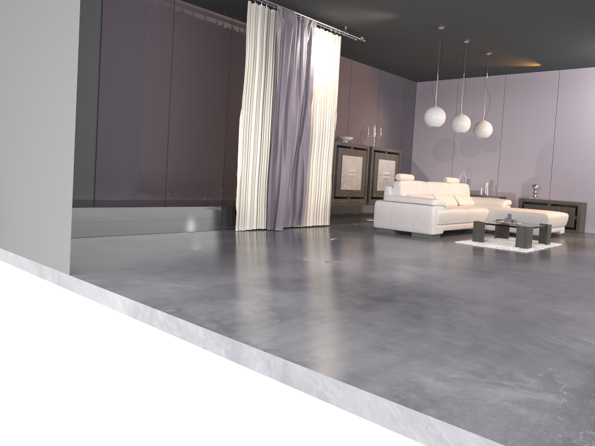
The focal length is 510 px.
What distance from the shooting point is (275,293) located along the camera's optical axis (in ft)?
10.6

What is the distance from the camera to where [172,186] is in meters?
7.05

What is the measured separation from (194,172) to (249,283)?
13.5ft

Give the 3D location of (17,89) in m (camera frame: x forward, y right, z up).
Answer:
(4.03, -2.19, 0.85)

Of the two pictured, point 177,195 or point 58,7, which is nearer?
point 58,7

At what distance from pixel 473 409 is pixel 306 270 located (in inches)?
94.9

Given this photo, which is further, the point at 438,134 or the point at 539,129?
the point at 438,134

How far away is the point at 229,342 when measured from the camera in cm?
232

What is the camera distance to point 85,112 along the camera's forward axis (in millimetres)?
6096

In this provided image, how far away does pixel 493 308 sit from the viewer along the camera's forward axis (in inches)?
125

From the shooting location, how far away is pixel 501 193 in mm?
10388

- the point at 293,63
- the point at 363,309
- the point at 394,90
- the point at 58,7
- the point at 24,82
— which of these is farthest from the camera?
the point at 394,90

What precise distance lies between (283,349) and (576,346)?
1.43 metres

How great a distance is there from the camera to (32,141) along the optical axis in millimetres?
3814

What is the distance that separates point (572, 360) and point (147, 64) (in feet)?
19.4

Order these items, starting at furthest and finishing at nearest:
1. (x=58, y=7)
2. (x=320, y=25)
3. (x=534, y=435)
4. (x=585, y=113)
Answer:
(x=585, y=113) > (x=320, y=25) > (x=58, y=7) > (x=534, y=435)

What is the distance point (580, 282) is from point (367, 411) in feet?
10.5

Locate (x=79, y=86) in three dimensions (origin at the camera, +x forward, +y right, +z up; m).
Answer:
(6.03, -2.55, 1.30)

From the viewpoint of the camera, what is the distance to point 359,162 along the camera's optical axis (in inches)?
377

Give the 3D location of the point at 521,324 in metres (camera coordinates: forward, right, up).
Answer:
(2.84, 1.23, -0.70)

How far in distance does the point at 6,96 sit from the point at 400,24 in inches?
209

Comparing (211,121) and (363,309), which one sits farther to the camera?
(211,121)

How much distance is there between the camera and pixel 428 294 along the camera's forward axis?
11.4 feet
